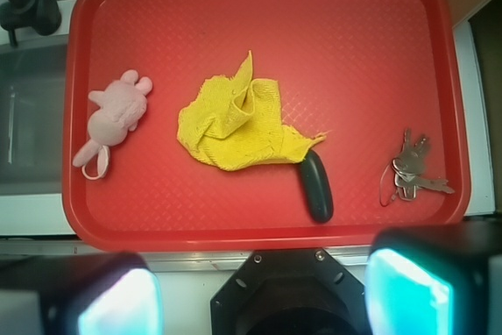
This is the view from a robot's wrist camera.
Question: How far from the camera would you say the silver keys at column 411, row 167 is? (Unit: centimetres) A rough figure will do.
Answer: That's 29 centimetres.

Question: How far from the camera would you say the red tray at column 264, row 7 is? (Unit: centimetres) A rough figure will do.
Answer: That's 31 centimetres.

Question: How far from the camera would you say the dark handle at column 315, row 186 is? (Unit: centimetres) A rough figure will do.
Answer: That's 28 centimetres.

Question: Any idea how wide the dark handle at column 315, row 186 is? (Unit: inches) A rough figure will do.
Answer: Somewhere near 1 inch.

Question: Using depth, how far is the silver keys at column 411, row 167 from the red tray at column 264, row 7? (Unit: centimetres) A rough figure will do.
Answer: They're about 23 centimetres apart.

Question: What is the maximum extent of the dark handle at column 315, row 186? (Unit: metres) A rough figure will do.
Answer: 0.07 metres end to end.

